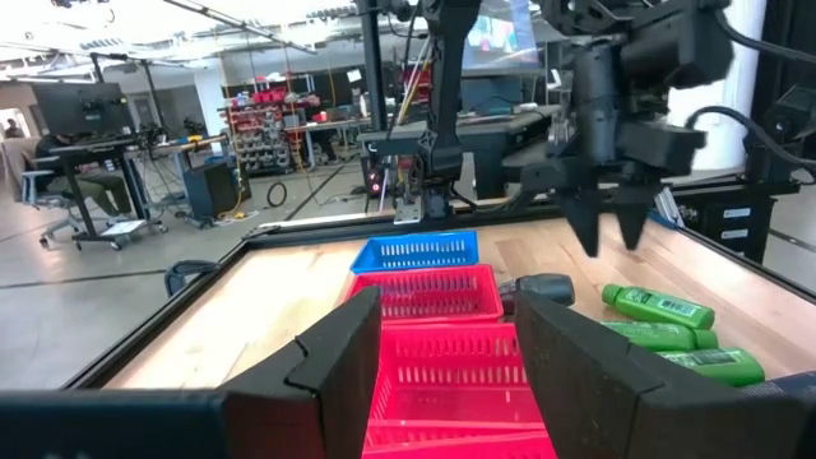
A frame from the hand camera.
Question: 20 cm forward along the gripper axis — would that still leave it short of the red baskets located at x=432, y=300? Return a boolean.
Answer: true

